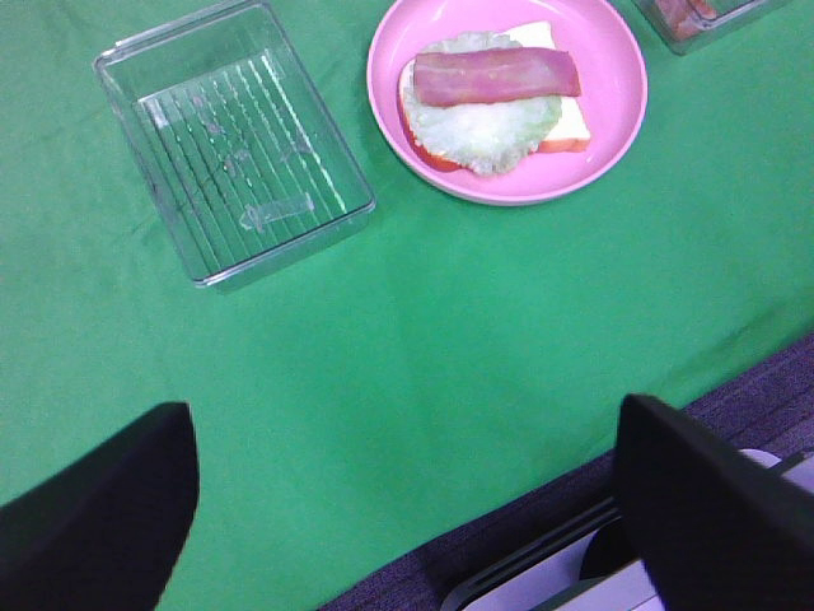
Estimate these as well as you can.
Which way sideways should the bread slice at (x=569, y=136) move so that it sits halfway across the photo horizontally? Left.
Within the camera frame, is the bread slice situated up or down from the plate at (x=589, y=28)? Down.
